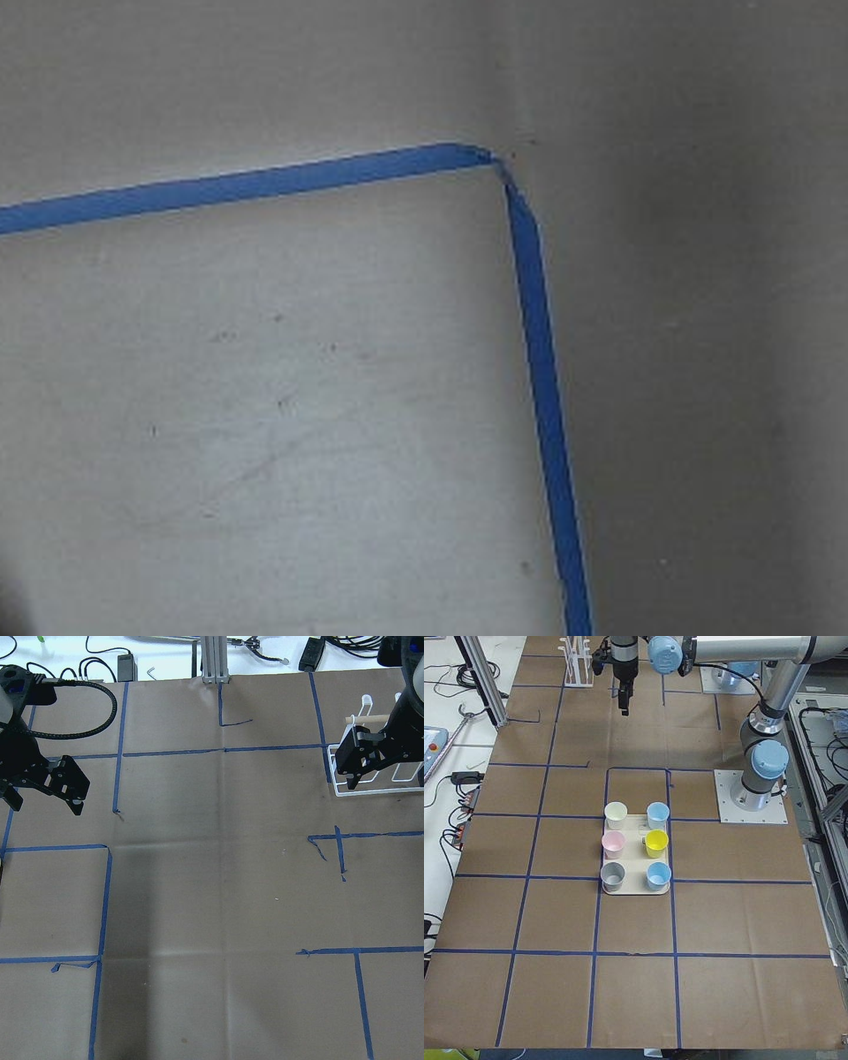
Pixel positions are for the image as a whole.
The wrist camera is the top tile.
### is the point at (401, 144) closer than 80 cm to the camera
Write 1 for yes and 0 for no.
1

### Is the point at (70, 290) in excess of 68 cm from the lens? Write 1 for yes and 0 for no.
0

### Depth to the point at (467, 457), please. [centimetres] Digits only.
44.1

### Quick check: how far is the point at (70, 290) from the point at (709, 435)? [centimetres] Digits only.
24.7

